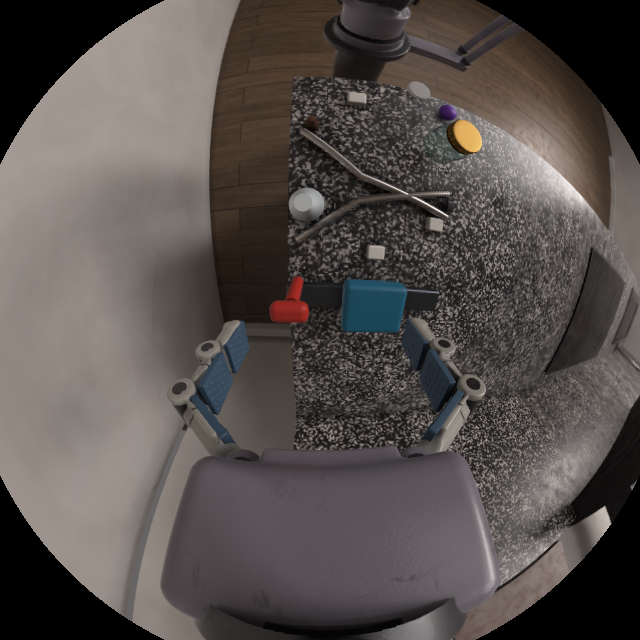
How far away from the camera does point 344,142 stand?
24.5 cm

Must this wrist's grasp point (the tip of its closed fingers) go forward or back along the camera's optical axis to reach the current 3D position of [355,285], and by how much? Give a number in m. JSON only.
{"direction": "forward", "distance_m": 0.138}

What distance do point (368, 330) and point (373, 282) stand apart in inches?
2.76

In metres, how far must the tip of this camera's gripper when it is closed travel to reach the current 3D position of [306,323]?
0.258

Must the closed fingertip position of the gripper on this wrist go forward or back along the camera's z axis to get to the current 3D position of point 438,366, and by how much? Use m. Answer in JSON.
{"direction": "back", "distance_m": 0.047}

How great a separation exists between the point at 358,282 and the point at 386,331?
8.6 centimetres

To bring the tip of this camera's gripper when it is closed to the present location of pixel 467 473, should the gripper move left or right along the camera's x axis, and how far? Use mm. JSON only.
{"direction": "right", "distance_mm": 33}

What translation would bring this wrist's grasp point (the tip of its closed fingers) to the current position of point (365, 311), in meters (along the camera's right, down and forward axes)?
(0.059, -0.020, 0.152)

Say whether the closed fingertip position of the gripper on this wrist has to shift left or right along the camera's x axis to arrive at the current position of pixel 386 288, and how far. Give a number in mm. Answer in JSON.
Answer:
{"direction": "right", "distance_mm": 86}

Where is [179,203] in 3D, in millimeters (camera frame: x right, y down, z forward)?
(-669, -555, 762)

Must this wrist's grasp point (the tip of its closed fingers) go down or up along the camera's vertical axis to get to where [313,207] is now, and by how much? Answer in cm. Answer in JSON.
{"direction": "up", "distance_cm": 16.4}

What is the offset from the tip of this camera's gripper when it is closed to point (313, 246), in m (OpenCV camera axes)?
(-0.014, -0.126, 0.189)

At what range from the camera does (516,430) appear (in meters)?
0.402

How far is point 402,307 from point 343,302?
85mm

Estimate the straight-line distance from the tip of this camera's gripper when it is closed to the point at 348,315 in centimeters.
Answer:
16.0

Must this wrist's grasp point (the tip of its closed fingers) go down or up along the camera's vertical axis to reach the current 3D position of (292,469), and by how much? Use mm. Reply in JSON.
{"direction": "down", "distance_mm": 27}

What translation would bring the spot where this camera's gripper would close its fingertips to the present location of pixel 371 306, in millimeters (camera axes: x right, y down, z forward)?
(67, -27, 148)

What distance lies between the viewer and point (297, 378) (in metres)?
0.464

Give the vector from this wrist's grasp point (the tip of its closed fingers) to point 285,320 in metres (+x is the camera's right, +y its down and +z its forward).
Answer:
(-0.038, -0.008, 0.074)

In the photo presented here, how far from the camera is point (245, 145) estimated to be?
2.923ft
